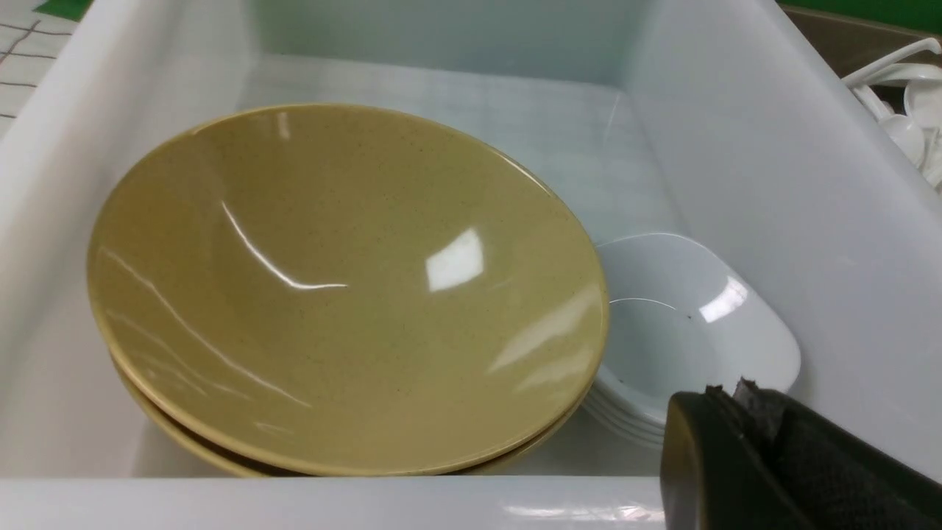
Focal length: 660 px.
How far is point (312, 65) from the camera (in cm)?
57.9
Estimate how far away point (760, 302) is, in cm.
38.7
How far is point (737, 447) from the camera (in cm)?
9.6
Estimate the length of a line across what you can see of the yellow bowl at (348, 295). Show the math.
Actual span ≈ 20.9 cm
Edges: (88, 286), (605, 293)
Apparent span = sqrt((605 - 88)^2 + (293 - 286)^2) = 517 px
